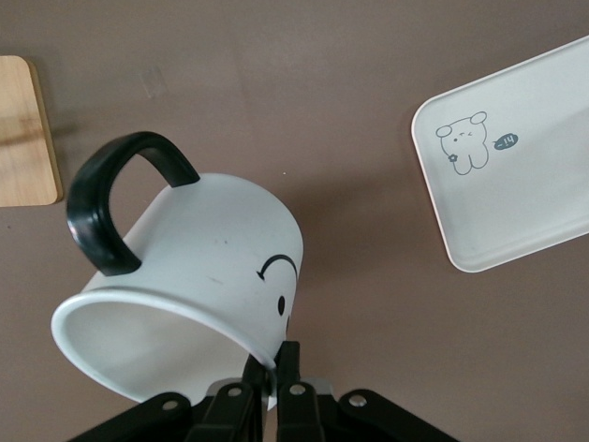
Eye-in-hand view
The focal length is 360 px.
the cup at [207, 268] depth from viewpoint ... 13cm.
the tray at [521, 175] depth ... 42cm.
distance from the cup at [207, 268] to the tray at [521, 175] ... 42cm.
depth reading for the spot at [180, 124] ... 41cm.
the spot at [488, 81] to the spot at [39, 355] straight line ... 65cm.
camera depth of the spot at [488, 81] ... 40cm.
